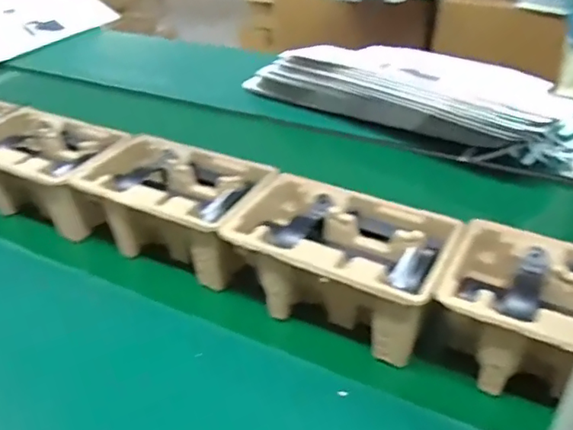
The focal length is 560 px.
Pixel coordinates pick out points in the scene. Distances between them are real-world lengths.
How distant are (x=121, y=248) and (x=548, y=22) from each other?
4.133 ft

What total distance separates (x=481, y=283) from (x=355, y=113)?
0.55m

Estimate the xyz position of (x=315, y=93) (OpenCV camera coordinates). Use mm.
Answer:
(57, -236, 1090)

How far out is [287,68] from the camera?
110.8cm

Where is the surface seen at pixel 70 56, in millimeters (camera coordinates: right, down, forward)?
(-558, -408, 1427)

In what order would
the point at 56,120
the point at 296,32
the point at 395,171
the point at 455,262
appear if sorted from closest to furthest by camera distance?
the point at 455,262
the point at 56,120
the point at 395,171
the point at 296,32

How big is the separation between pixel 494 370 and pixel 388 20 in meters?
1.46

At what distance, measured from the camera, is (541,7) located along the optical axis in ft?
4.81

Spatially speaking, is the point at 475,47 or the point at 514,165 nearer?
the point at 514,165

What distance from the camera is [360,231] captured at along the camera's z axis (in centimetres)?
63.8

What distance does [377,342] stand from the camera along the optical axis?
0.57m

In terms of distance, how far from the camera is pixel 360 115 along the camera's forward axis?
104.6 centimetres

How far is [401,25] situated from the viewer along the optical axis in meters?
1.77

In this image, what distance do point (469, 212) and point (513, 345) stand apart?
51.3 cm

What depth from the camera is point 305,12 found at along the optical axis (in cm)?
189.4

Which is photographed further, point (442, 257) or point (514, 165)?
point (514, 165)

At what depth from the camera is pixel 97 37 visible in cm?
152.6

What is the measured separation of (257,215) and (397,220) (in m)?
0.16

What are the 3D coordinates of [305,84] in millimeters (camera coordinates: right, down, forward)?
(38, -255, 1096)

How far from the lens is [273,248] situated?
0.57 metres

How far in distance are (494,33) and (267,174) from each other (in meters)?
1.17

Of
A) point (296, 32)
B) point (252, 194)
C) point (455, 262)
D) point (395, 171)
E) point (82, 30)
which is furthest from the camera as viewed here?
point (296, 32)
